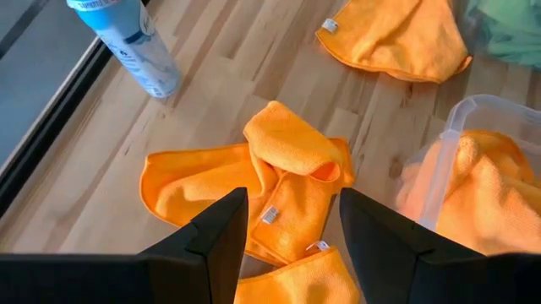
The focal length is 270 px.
Does the right side of the frame lie nearer to the orange microfiber towel seen at (395, 37) than the left side does? yes
If the orange microfiber towel seen at (395, 37) were slid sideways to the nearer side edge of the photo, which edge would it reach, left or right? right
